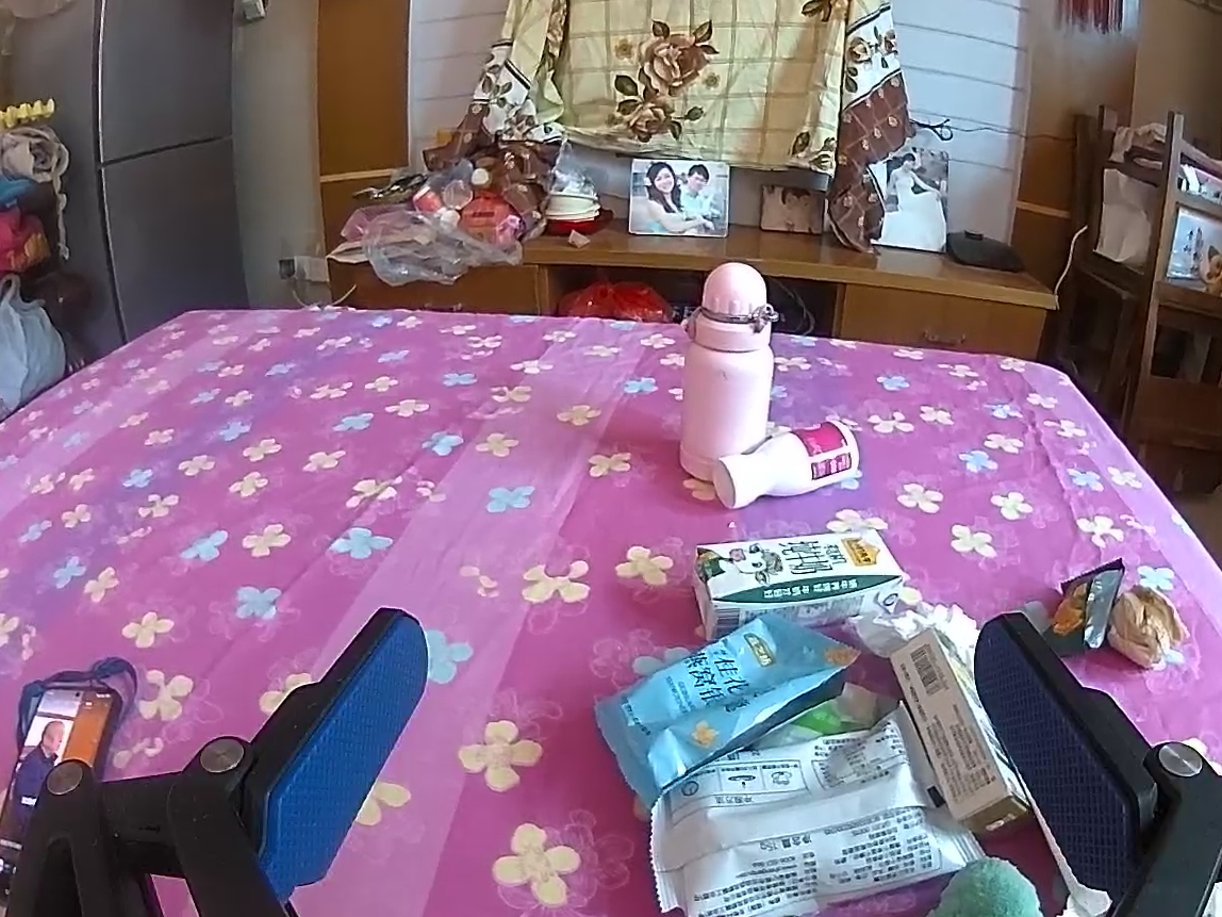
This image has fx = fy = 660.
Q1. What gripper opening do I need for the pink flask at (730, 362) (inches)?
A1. 2.6 in

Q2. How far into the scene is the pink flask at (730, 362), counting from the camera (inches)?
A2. 18.8 in

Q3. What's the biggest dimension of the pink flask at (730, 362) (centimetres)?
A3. 14.6 cm

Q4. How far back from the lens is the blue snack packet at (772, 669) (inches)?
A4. 12.3 in

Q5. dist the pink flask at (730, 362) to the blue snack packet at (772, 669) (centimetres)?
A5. 23.7 cm

